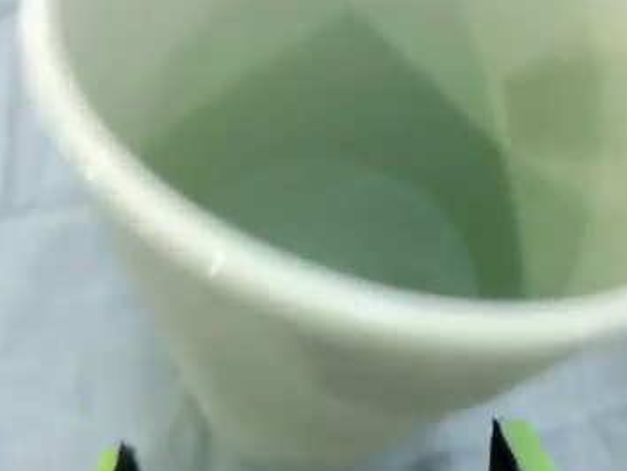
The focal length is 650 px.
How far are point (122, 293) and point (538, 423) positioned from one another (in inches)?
5.88

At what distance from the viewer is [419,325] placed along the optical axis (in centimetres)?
5.5

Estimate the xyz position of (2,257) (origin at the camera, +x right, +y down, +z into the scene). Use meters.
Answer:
(-0.112, 0.008, 0.214)

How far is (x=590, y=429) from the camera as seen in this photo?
209 mm

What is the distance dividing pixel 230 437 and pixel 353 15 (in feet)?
0.388

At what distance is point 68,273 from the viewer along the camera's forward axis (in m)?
0.214

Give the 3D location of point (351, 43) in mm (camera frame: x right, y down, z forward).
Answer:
(7, -38, 123)

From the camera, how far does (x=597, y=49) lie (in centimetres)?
9.9

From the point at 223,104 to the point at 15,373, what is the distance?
0.425 ft

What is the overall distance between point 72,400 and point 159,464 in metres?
0.035

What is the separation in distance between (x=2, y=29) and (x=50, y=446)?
0.192 meters

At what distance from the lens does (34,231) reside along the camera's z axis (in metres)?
0.221

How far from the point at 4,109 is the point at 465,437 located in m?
0.219

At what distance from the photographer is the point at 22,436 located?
186mm

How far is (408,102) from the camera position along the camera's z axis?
13.1cm

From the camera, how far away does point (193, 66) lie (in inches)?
4.44

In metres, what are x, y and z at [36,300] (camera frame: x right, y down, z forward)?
(-0.095, 0.022, 0.208)

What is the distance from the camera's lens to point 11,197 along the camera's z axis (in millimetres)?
227
